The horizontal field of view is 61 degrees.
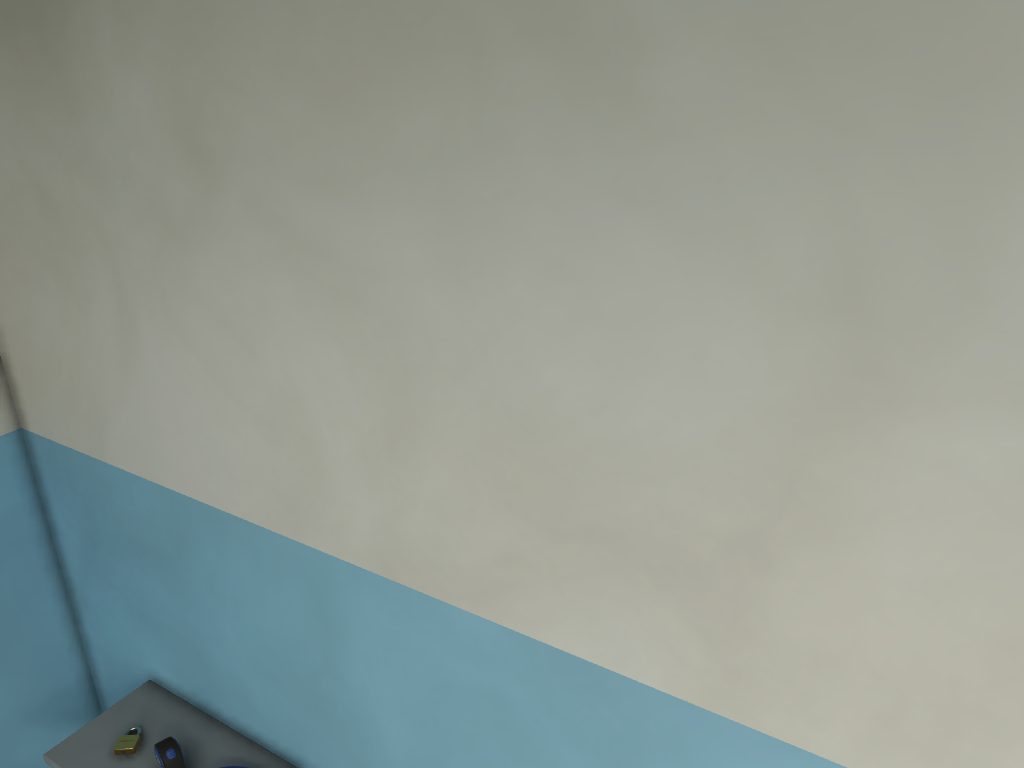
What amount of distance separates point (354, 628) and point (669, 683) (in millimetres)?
543

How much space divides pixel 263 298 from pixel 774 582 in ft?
2.479

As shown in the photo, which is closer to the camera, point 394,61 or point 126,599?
point 394,61

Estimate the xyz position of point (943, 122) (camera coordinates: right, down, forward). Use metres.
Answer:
(0.334, -0.202, 0.671)

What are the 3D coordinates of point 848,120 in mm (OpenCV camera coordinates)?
(275, -215, 708)

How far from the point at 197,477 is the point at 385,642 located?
0.431 meters

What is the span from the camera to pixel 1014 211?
66.6cm

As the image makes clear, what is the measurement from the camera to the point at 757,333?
81.7 centimetres

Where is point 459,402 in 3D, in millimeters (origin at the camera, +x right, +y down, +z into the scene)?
(-64, 23, 1062)

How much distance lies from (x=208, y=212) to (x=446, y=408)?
0.446 m

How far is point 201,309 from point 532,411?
0.577m

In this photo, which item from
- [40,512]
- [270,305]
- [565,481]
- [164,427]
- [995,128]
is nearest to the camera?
[995,128]

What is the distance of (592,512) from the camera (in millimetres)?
1007

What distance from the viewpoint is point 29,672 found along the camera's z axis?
6.192 ft

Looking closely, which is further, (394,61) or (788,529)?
(394,61)

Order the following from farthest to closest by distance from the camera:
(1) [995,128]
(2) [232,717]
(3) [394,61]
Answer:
(2) [232,717]
(3) [394,61]
(1) [995,128]

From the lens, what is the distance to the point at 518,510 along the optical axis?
3.516 ft

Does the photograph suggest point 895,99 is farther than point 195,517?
No

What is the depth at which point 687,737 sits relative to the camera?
1.051 metres

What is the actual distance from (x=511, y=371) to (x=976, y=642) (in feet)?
1.763

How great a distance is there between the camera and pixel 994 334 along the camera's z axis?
2.313 ft

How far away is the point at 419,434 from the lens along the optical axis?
3.678 feet

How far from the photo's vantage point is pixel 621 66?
2.616 feet
